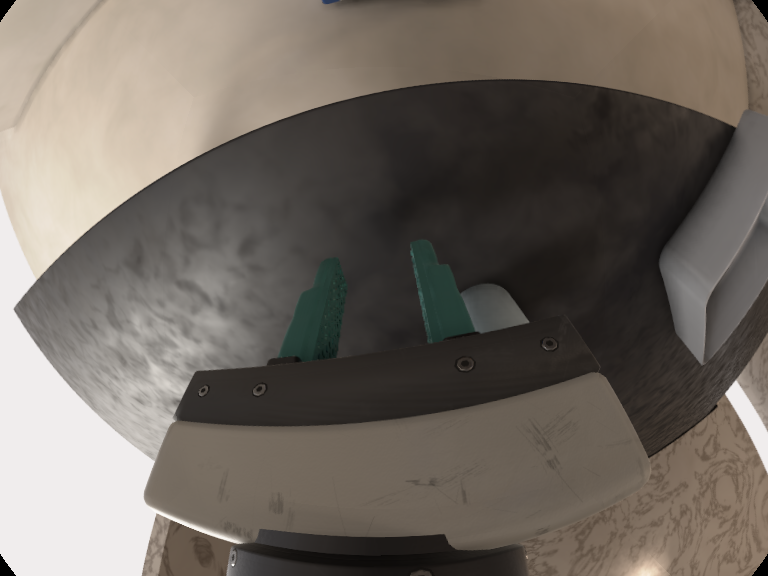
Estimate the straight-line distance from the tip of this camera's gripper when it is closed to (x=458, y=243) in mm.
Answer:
56

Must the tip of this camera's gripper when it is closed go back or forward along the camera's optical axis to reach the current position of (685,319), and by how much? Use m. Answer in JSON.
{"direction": "forward", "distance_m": 0.023}

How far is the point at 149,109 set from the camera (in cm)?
65.2

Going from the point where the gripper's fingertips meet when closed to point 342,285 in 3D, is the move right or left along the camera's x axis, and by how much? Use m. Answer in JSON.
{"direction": "left", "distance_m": 0.018}

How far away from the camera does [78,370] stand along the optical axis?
0.279m

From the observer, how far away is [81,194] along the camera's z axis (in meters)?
0.775

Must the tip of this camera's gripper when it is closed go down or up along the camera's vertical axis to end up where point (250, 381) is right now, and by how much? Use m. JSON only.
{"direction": "down", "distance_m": 0.038}

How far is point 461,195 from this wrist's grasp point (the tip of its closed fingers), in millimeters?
64

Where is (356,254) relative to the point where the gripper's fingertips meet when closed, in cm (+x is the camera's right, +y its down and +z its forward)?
(-1.4, -0.8, 2.2)

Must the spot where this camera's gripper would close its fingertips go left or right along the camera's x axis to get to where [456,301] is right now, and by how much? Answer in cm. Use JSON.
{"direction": "right", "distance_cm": 2.9}

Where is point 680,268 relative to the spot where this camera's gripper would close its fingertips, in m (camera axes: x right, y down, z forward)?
(0.260, -0.004, -0.006)

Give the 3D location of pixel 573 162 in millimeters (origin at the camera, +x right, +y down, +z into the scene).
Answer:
(120, -80, 138)

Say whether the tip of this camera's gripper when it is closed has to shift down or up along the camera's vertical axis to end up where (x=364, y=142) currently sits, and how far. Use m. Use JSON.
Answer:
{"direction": "up", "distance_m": 0.065}

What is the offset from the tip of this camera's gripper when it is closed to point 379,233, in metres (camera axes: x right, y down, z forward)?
(0.001, -0.020, 0.015)

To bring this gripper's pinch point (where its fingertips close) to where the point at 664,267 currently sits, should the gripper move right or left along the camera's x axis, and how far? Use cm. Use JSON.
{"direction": "right", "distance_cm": 26.2}

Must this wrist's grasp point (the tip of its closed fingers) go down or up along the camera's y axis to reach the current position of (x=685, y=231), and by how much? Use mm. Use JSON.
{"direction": "up", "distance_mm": 39}

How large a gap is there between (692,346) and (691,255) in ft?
0.520

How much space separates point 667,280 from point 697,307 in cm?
4.7

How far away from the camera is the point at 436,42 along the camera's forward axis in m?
0.625
